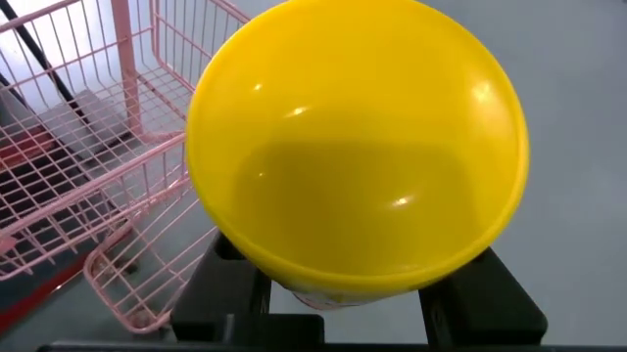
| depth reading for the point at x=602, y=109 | 1.86 metres |
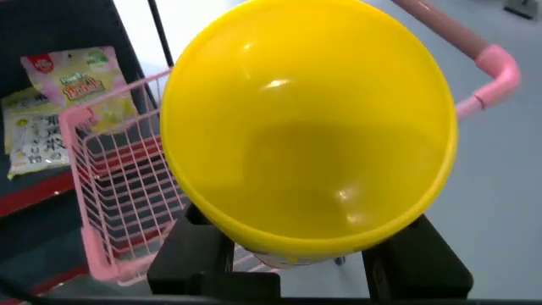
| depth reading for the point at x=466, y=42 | 0.39 metres |
